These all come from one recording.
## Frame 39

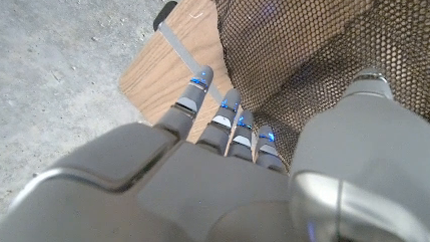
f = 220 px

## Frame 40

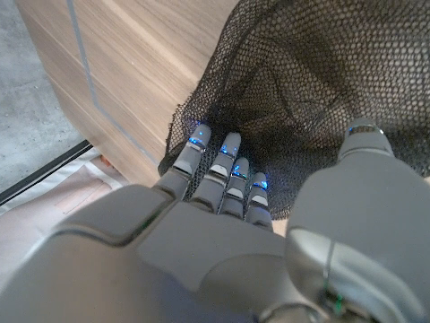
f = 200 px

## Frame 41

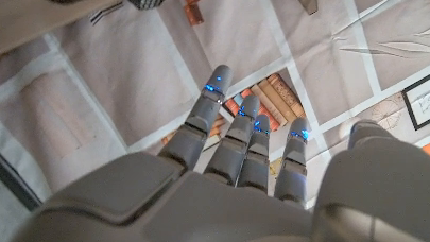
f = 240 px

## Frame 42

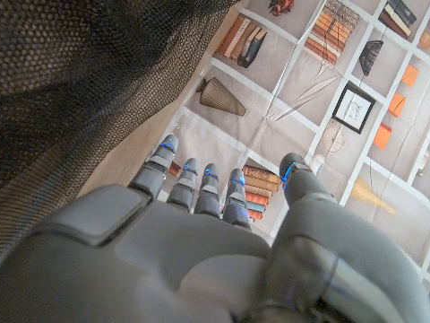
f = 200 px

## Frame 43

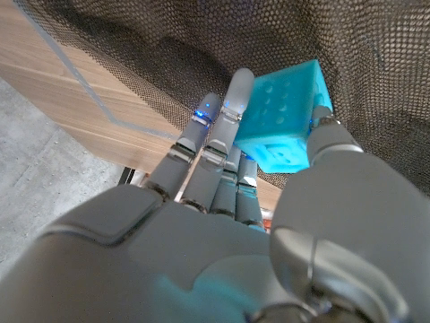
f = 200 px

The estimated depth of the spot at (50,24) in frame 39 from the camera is 884 mm.
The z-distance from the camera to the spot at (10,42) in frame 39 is 894 mm.
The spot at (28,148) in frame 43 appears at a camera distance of 507 mm.
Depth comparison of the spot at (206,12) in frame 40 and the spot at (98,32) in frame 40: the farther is the spot at (98,32) in frame 40.
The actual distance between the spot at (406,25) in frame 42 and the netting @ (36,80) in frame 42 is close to 886 mm.
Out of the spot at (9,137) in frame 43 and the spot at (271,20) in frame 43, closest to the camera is the spot at (271,20) in frame 43.
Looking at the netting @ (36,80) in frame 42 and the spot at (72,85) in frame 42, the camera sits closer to the netting @ (36,80) in frame 42.
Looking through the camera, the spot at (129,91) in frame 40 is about 393 mm away.
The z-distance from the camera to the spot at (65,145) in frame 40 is 841 mm.
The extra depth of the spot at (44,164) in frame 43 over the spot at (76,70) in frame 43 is 224 mm.
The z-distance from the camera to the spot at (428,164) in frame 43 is 212 mm.
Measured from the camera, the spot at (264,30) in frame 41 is 456 mm away.
